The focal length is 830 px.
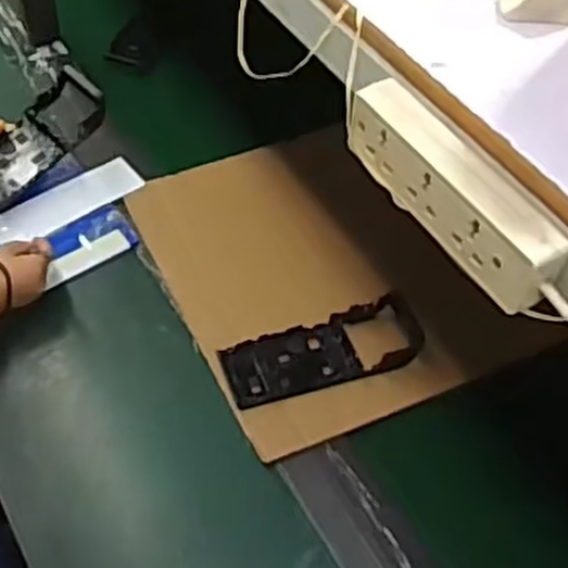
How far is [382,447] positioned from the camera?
2.886ft

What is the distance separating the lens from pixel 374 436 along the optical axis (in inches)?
34.83

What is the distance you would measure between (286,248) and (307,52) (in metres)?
0.399

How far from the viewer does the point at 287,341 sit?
0.958 m

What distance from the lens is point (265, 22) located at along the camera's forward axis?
26.60 inches

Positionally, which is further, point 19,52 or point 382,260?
point 19,52

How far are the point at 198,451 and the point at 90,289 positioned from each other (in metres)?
0.255

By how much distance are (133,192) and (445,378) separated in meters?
0.463

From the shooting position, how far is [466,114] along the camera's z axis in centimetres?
52.7

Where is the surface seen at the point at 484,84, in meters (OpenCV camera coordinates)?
(0.126, -0.126, 0.540)

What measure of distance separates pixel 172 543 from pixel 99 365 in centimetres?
22.6

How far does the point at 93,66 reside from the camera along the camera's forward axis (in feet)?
4.219

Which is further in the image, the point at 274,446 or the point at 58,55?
the point at 58,55

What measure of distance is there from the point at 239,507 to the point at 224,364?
159mm

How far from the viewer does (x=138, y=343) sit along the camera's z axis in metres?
0.960

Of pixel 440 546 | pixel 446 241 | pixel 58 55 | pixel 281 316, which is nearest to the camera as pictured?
pixel 446 241

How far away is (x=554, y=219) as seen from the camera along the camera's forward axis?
48.9 centimetres

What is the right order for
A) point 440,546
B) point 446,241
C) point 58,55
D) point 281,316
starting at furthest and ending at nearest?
1. point 58,55
2. point 281,316
3. point 440,546
4. point 446,241

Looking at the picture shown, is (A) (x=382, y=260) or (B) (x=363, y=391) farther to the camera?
(A) (x=382, y=260)

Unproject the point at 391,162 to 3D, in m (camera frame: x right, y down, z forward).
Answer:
(0.070, -0.080, 0.558)

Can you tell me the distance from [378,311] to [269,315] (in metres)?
0.126

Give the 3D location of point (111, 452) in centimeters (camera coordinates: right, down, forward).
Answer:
(-18.6, 18.1, 88.3)

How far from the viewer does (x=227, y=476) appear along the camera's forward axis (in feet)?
2.853
